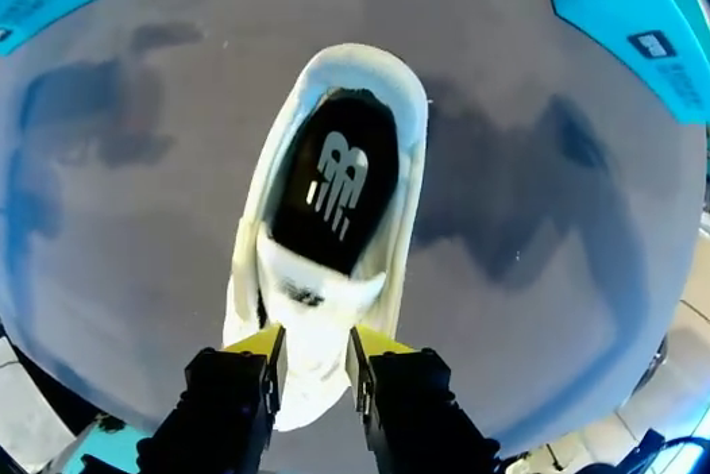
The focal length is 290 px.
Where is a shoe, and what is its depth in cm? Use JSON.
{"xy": [324, 227], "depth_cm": 16.5}
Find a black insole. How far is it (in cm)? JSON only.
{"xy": [343, 153], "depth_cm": 15.1}
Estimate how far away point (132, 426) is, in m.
0.329
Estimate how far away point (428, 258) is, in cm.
21.2
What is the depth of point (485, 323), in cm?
22.4
